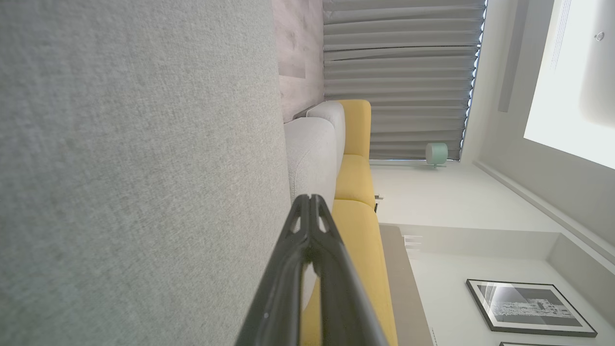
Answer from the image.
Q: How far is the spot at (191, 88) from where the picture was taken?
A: The spot at (191, 88) sits about 15.3 centimetres away.
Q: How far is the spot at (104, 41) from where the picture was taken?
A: The spot at (104, 41) sits about 10.0 centimetres away.
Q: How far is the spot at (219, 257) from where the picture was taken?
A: The spot at (219, 257) sits about 18.1 centimetres away.
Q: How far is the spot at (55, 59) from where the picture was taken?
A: The spot at (55, 59) sits about 8.3 centimetres away.
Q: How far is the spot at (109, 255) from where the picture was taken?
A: The spot at (109, 255) sits about 10.2 centimetres away.
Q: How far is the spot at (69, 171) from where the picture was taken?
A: The spot at (69, 171) sits about 8.8 centimetres away.
